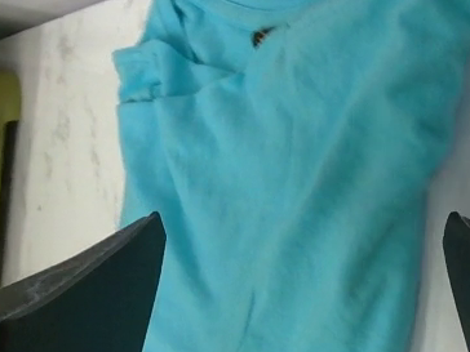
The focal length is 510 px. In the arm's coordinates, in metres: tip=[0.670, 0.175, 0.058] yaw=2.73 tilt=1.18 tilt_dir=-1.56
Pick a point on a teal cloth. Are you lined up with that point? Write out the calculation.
Teal cloth: pixel (283, 154)
Where the gripper would land, going straight down: (350, 228)
Offset right in the image ≈ -0.038 m
Offset up in the image ≈ 0.029 m
Image right, in the arm's axes = (cos(yaw), sin(yaw)) = (cos(2.73), sin(2.73)) = (-0.916, 0.400)
Image up, in the arm's axes = (-sin(yaw), cos(yaw)) = (-0.400, -0.916)
Move = offset right * image right + offset up * image up = -0.038 * (-0.916, 0.400) + 0.029 * (-0.400, -0.916) = (0.023, -0.042) m
New position = tip + move = (0.670, 0.175) + (0.023, -0.042) = (0.693, 0.133) m
Length of the move = sqrt(0.023^2 + (-0.042)^2) = 0.048 m
Lined up (within 0.02 m)? 0.048 >= 0.02, so no
